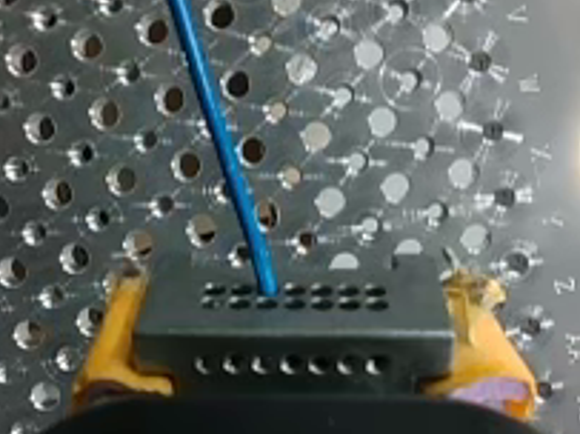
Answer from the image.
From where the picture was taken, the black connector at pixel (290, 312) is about 11 centimetres away.
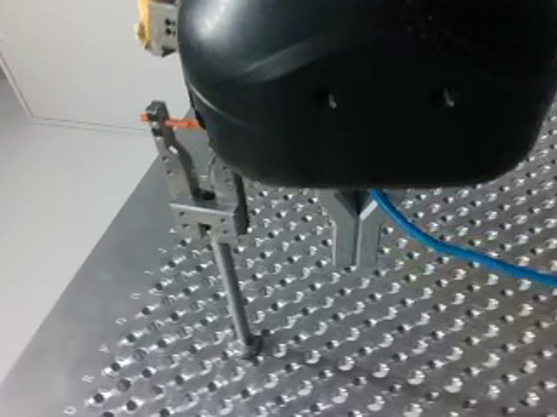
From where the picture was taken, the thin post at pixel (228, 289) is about 28 centimetres away.
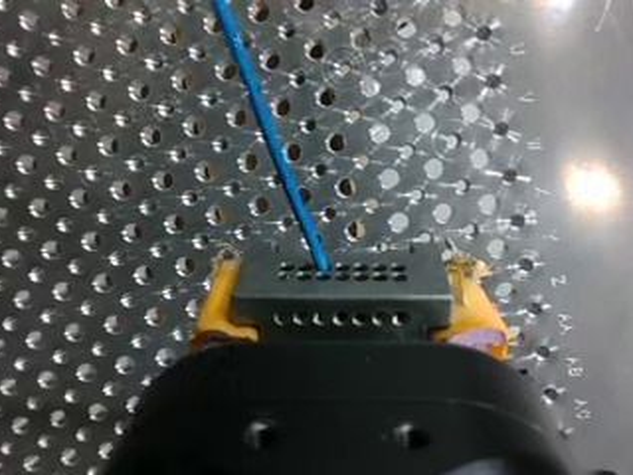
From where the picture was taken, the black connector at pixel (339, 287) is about 11 centimetres away.
